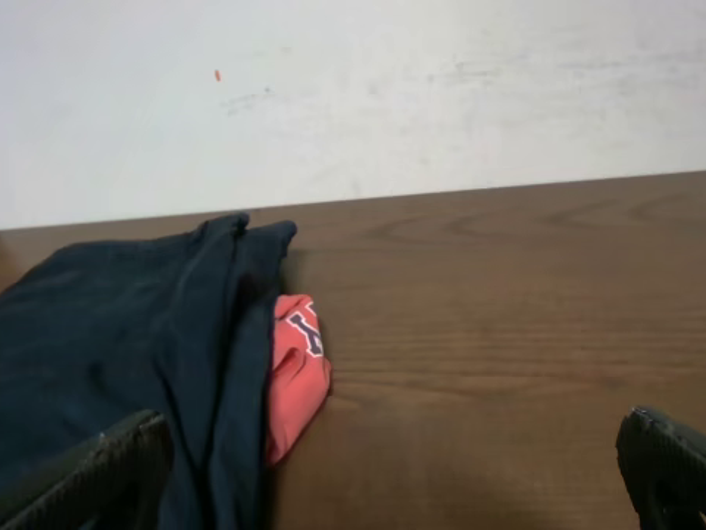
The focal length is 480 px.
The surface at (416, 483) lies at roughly 267 mm from the camera.
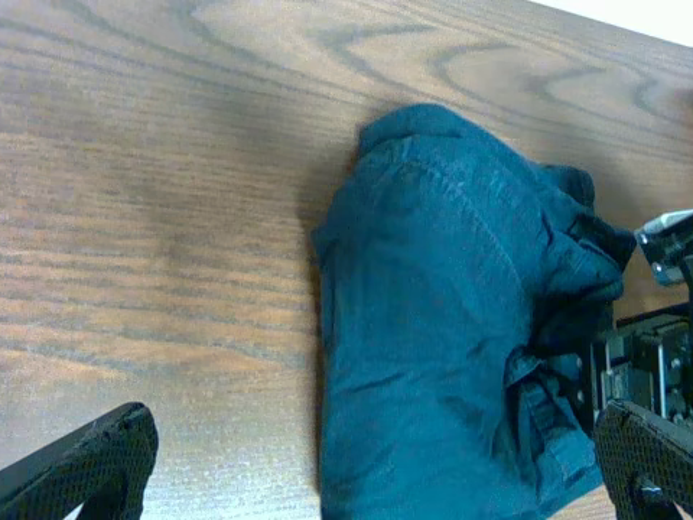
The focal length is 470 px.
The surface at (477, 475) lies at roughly 293 mm from the camera.
